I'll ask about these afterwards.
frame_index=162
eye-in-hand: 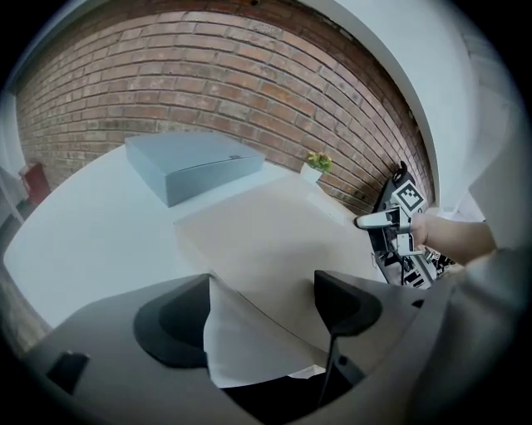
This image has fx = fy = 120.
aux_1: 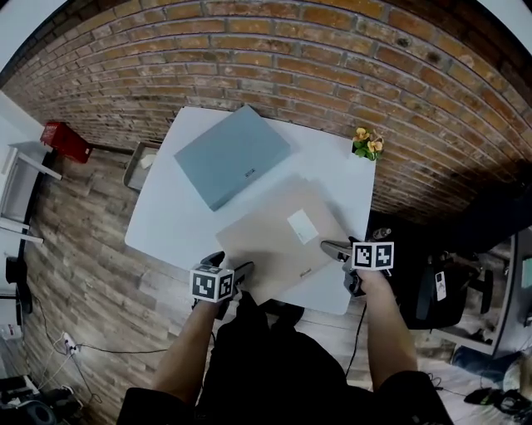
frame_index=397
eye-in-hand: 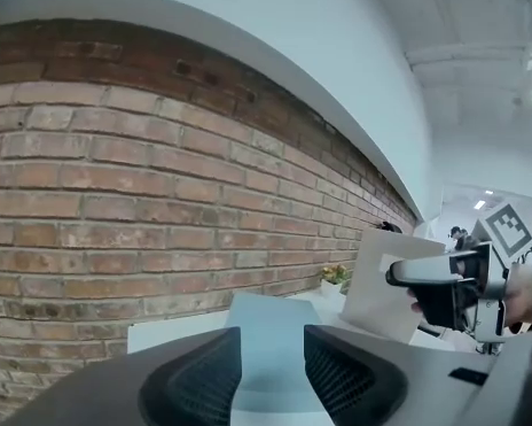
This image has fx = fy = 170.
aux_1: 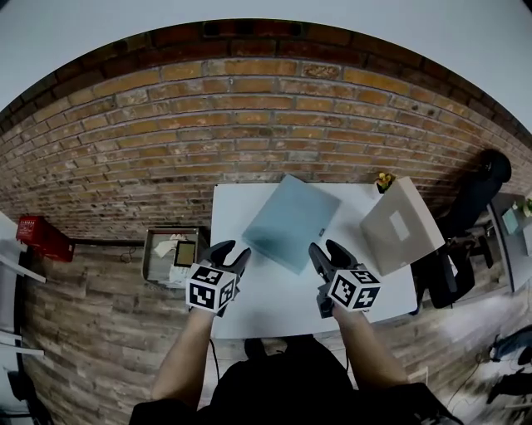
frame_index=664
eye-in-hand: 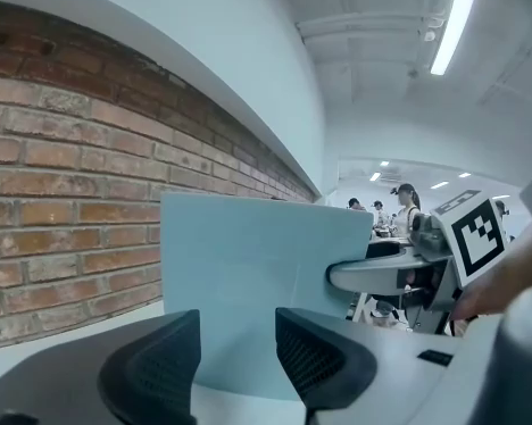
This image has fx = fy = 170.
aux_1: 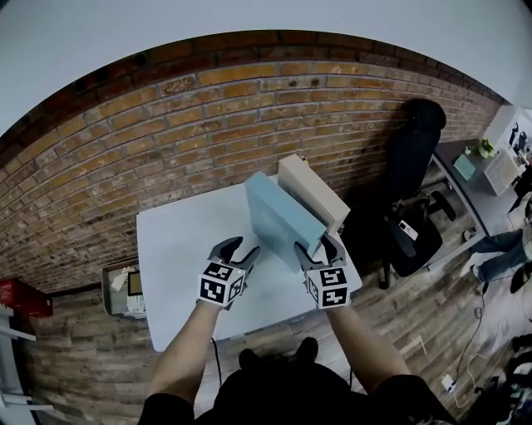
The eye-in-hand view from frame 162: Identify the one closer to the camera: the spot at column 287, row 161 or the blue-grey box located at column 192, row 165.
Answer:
blue-grey box located at column 192, row 165
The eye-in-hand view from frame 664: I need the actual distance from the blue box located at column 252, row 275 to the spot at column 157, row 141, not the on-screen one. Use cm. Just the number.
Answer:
45.8
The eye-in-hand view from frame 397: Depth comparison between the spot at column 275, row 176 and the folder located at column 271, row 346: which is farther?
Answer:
spot at column 275, row 176
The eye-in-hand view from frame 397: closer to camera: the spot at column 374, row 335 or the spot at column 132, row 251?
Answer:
spot at column 132, row 251
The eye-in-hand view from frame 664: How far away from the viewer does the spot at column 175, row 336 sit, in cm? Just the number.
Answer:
5.8
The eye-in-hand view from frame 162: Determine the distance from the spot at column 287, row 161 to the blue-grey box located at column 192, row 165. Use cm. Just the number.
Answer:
46.1
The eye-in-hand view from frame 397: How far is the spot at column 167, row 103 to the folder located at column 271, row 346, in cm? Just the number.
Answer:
56.1
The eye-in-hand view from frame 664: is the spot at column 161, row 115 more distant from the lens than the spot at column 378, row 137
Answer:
no
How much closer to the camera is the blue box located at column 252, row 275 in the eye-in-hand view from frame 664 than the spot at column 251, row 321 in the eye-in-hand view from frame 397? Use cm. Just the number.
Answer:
19.3
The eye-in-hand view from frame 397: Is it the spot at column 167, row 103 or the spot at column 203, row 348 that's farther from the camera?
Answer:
spot at column 167, row 103
